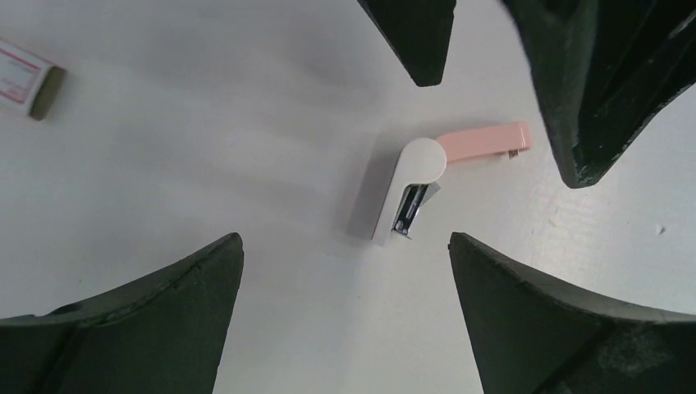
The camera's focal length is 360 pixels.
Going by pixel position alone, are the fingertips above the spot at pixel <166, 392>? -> yes
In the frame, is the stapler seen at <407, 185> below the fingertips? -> no
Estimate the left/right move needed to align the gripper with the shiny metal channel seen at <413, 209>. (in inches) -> right 1.5
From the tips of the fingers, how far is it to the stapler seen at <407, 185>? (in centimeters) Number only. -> 6.5
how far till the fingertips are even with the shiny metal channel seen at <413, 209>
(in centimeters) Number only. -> 4.4
